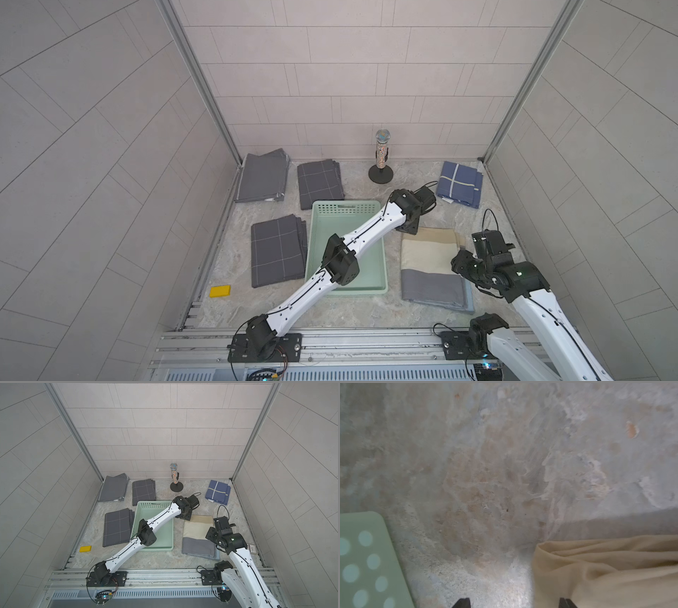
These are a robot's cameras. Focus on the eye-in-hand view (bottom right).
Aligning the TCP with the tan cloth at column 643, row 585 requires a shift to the right.
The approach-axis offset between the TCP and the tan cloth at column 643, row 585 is 1.3 cm.
